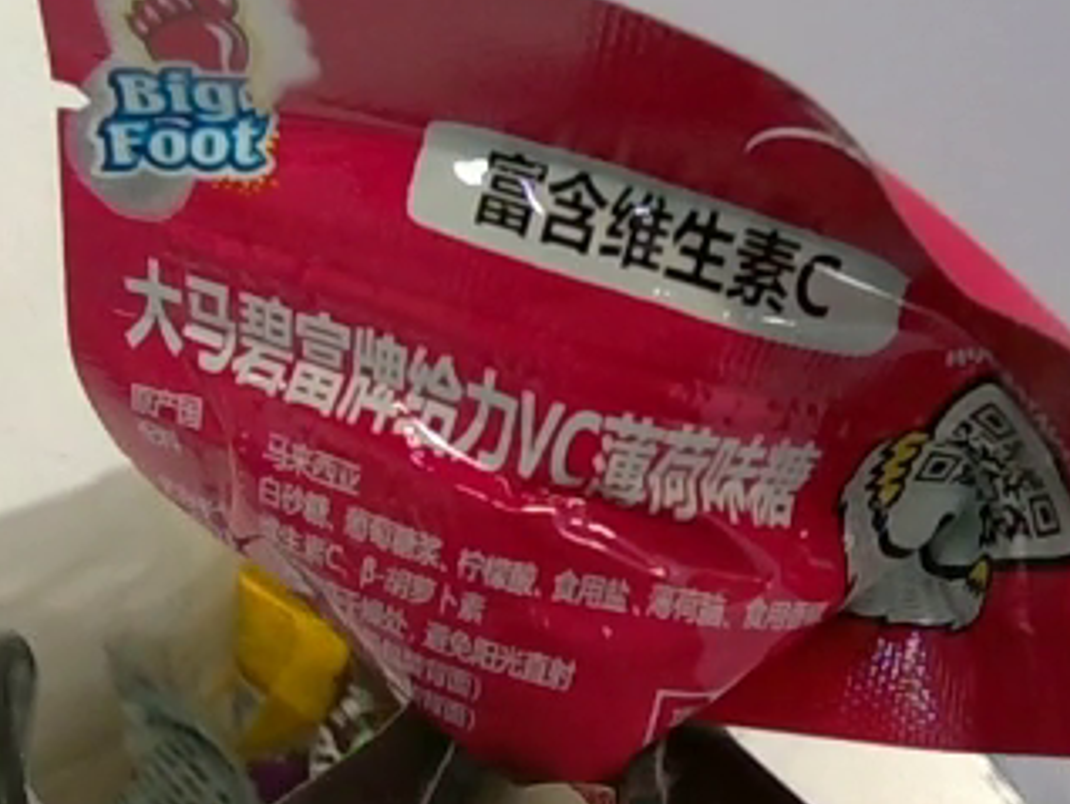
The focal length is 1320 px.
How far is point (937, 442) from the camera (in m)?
0.10
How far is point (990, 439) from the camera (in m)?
0.10
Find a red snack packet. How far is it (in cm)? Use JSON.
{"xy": [566, 435], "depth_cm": 9.0}
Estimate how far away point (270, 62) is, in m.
0.09
